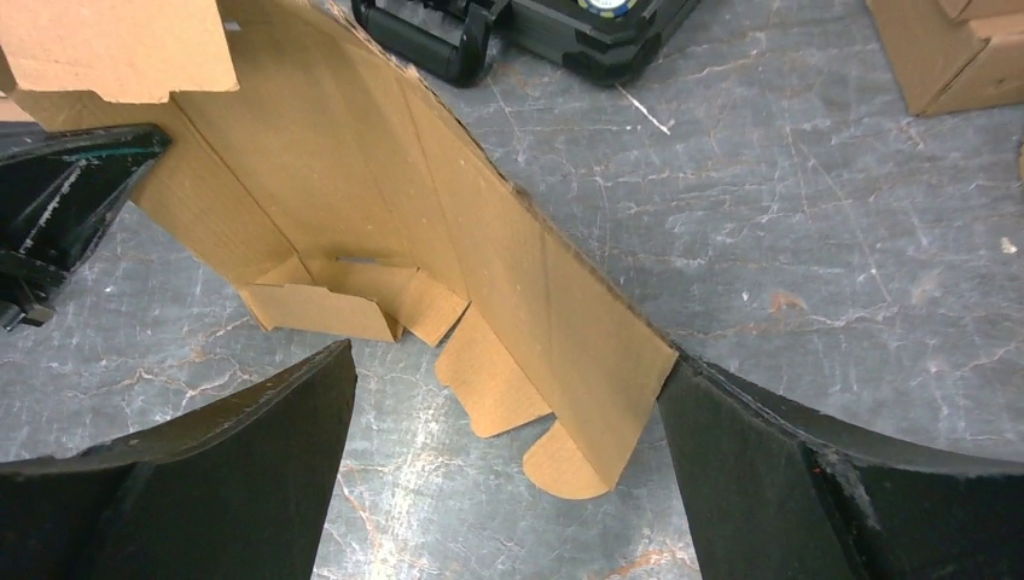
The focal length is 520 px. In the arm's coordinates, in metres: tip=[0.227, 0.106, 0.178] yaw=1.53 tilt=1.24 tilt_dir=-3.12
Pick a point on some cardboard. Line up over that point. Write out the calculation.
Cardboard: at (325, 186)
Going straight down, the gripper lands at: (555, 412)
Offset right in the image ≈ -0.120 m
Offset up in the image ≈ 0.121 m
Image right, in the arm's axes = (cos(yaw), sin(yaw)) = (cos(1.53), sin(1.53)) = (0.041, 0.999)
Image up, in the arm's axes = (-sin(yaw), cos(yaw)) = (-0.999, 0.041)
Move = offset right * image right + offset up * image up = -0.120 * (0.041, 0.999) + 0.121 * (-0.999, 0.041) = (-0.126, -0.115) m
Goal = tip + move = (0.227, 0.106) + (-0.126, -0.115) = (0.101, -0.009) m
Length of the move = sqrt((-0.126)^2 + (-0.115)^2) = 0.171 m
Lined up before the move (within 0.02 m)? 0.171 >= 0.02, so no
